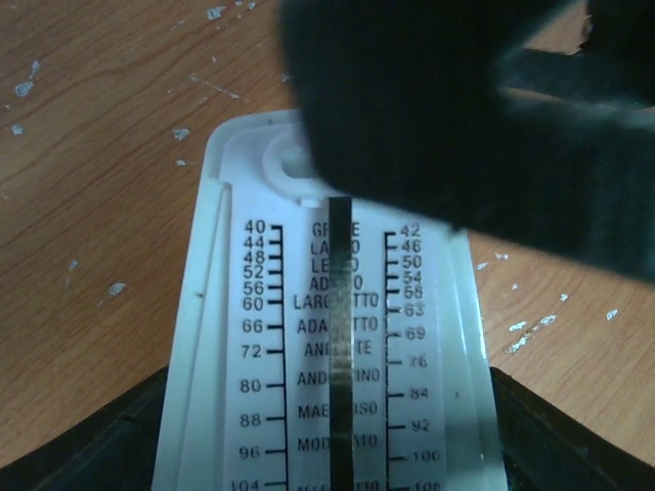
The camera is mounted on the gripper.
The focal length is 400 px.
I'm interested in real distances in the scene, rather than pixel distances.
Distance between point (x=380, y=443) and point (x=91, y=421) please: 4.8 centimetres
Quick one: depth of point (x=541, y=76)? 11.3 centimetres
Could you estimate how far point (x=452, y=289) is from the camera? 6.6 centimetres
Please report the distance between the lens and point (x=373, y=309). 6.5 centimetres
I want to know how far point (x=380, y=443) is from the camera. 6.3 centimetres
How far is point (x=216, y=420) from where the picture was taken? 6.1 centimetres
